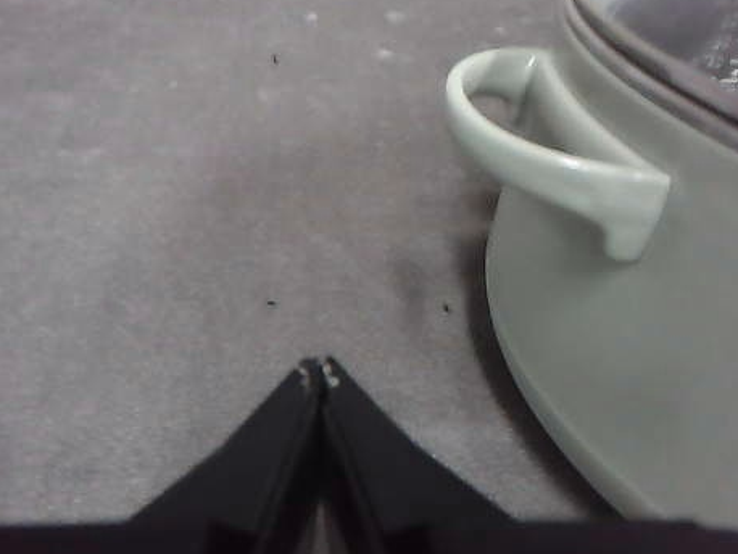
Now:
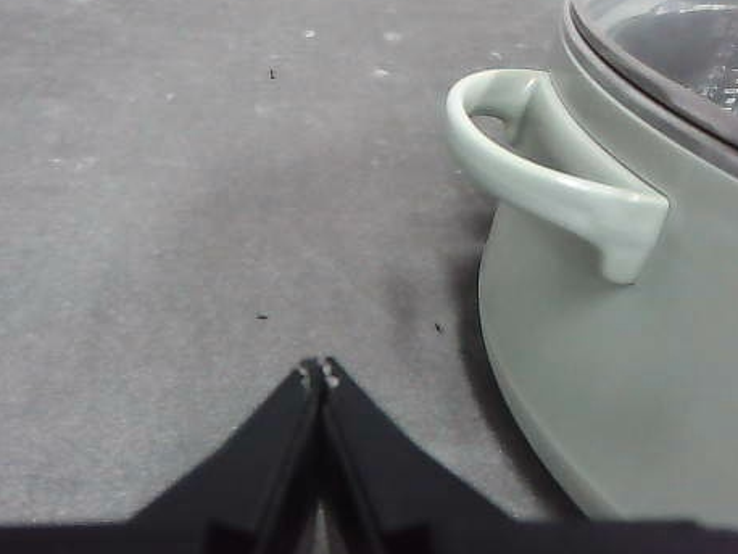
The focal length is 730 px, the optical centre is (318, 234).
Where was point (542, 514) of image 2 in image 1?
[553, 491]
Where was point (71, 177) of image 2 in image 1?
[78, 170]
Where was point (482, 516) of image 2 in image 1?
on the gripper
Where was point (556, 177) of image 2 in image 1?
[557, 157]
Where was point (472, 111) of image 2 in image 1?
[473, 93]
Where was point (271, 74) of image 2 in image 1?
[274, 59]
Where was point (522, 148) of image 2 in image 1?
[524, 128]
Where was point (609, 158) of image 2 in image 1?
[610, 136]
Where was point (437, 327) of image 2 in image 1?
[445, 308]
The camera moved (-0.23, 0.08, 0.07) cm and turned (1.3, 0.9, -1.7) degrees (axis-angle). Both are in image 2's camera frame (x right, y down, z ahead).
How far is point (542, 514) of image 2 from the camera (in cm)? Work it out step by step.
In image 1: (553, 491)
Lens distortion: small
Corrected for the turn = (553, 491) rotated by (-1.3, -0.9, 1.7) degrees = (534, 515)
Shift in x = 534 - 542 = -8 px, too small to triangulate
Depth ≈ 23.7 cm
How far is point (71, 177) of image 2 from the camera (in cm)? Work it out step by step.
In image 1: (78, 170)
Lens distortion: small
Corrected for the turn = (78, 170) rotated by (-1.3, -0.9, 1.7) degrees = (67, 179)
Shift in x = 67 - 71 = -4 px, too small to triangulate
Depth ≈ 38.4 cm
